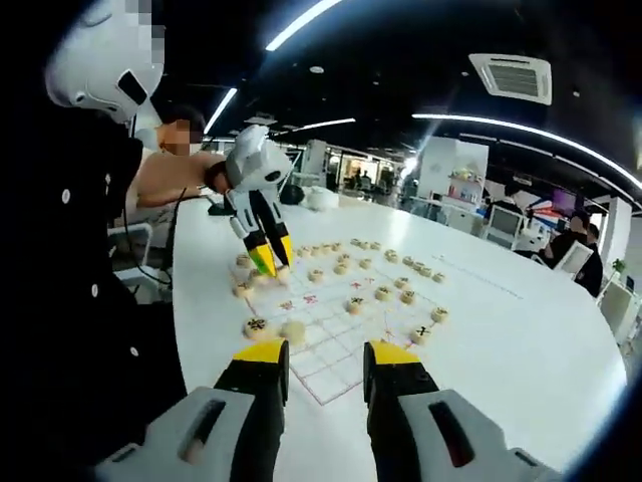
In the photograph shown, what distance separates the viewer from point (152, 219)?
73.5 centimetres

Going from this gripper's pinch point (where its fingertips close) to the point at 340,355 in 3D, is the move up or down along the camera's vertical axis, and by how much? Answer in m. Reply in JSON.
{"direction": "down", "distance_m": 0.060}

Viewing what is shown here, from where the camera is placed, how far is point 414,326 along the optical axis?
246 mm

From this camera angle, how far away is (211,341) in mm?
179

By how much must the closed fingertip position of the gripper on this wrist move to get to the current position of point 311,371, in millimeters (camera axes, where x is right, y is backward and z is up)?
(-25, -43, -64)

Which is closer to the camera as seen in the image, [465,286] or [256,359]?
[256,359]

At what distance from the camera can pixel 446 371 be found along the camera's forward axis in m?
0.17

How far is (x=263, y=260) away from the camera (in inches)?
10.93

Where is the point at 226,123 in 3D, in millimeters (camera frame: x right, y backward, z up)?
(-2833, -4804, 3370)

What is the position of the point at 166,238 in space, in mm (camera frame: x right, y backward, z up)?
(-753, -786, 19)

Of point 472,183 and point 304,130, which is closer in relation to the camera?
point 472,183

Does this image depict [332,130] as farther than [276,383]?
Yes

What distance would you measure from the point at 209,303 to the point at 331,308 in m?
0.16

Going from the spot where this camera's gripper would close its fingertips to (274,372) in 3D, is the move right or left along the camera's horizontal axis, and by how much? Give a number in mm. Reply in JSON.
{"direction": "left", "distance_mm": 34}

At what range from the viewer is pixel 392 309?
0.918 ft

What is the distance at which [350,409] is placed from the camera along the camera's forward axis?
0.13 meters

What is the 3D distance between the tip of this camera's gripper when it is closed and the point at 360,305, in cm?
14.6

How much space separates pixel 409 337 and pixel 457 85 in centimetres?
363.0

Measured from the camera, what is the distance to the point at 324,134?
5328 mm

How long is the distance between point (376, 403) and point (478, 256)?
70.7 cm

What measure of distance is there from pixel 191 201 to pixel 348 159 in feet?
16.98

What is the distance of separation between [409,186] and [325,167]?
234.2 centimetres

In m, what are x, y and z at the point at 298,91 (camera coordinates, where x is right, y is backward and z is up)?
(-0.565, -3.446, 3.018)

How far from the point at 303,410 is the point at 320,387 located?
0.096 feet

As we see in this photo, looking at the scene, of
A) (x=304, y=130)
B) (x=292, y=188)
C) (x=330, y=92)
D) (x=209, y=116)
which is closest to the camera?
(x=292, y=188)

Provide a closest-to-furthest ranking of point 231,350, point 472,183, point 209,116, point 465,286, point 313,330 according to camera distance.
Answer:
point 231,350 < point 313,330 < point 465,286 < point 472,183 < point 209,116

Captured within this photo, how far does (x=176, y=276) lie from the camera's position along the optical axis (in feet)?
0.90
